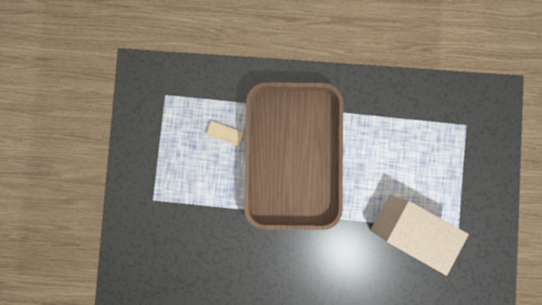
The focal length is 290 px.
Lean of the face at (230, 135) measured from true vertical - 90°
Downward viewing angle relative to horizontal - 88°
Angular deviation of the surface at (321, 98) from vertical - 90°
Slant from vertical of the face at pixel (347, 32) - 90°
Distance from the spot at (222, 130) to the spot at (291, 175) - 160 millimetres
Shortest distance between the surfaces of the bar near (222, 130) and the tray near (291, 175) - 6 millimetres
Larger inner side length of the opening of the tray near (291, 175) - 255 millimetres
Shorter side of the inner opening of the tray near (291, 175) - 165 millimetres
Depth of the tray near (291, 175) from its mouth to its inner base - 32 millimetres
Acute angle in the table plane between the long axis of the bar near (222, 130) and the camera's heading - 68°
